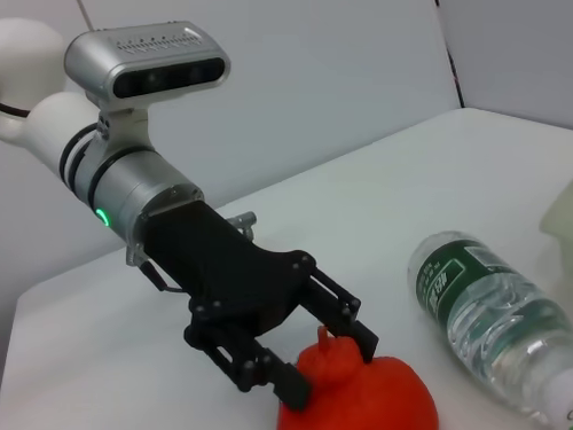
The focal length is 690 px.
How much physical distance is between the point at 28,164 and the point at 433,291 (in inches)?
21.16

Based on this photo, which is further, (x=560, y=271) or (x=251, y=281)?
(x=560, y=271)

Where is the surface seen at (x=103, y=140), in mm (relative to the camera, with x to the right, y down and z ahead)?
(-112, -46, 429)

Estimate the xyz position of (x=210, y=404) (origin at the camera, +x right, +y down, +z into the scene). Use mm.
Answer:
(-52, 129, 479)

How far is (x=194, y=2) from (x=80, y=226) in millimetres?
291

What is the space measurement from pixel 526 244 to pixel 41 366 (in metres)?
0.420

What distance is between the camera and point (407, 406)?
1.169ft

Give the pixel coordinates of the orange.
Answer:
[363, 420]

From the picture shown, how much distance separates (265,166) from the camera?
0.871m

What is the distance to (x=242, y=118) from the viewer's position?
84.4 cm

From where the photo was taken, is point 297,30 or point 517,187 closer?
point 517,187

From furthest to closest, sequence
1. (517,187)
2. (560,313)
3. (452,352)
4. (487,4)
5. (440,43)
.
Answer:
(440,43)
(487,4)
(517,187)
(452,352)
(560,313)

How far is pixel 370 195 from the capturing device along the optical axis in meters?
0.731

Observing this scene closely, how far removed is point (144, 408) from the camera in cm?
50.1

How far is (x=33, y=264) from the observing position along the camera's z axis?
0.825 m

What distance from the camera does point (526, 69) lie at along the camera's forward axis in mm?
743

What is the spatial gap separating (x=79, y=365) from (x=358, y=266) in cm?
24.9

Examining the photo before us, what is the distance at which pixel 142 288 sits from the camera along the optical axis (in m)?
0.700
